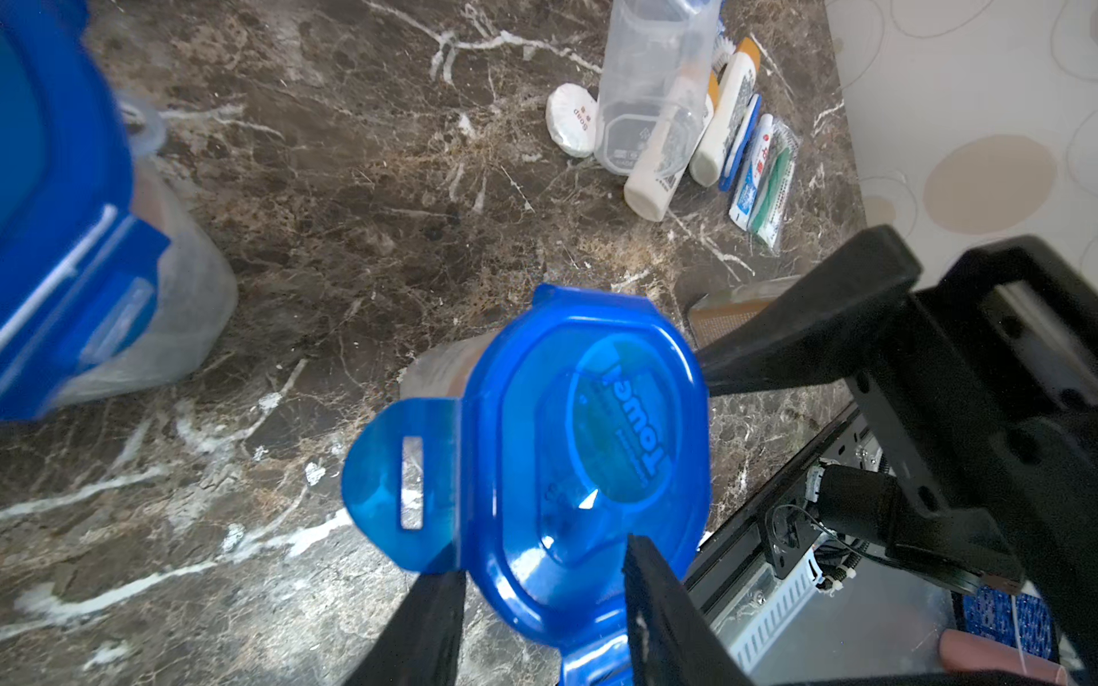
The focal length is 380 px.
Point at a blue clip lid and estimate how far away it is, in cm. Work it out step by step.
Location: (566, 458)
Edges: (476, 580), (665, 319)
Apparent size = √((665 - 476)² + (580 - 319)²) = 322 px
True size ≈ 8.0 cm
Distance from the camera = focal length × true size / apparent size = 380 × 8.0 / 322 = 9.4 cm
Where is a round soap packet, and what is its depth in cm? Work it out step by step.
Location: (569, 108)
Edges: (546, 118), (594, 121)
Apparent size = √((594 - 546)² + (121 - 118)²) = 48 px
True size ≈ 3.5 cm
Distance from the camera = focal length × true size / apparent size = 380 × 3.5 / 48 = 27.7 cm
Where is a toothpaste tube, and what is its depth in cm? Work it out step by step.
Location: (745, 194)
Edges: (736, 224), (769, 114)
Apparent size = √((769 - 736)² + (224 - 114)²) = 115 px
True size ≈ 10.6 cm
Distance from the camera = focal length × true size / apparent size = 380 × 10.6 / 115 = 35.0 cm
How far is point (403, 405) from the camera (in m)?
0.094
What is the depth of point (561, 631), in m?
0.090
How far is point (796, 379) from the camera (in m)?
0.147
